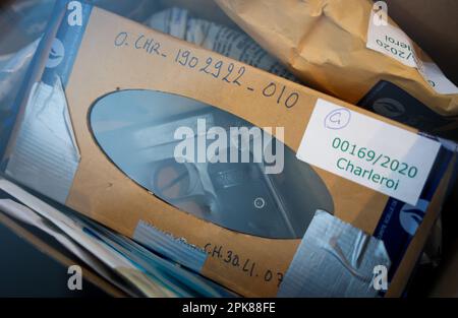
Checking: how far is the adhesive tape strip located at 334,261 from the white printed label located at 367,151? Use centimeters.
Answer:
8.6 cm.
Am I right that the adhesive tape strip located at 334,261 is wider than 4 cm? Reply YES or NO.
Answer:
YES.
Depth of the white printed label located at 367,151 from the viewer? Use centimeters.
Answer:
52.0 cm.
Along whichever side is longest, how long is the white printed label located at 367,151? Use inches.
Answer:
3.8 in.
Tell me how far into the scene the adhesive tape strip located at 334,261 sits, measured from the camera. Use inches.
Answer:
20.7 in.
